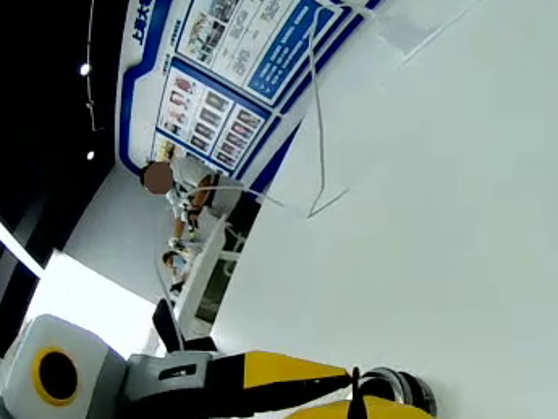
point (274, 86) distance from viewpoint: 270.1 centimeters
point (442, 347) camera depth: 12.7 centimeters
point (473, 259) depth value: 13.7 centimeters
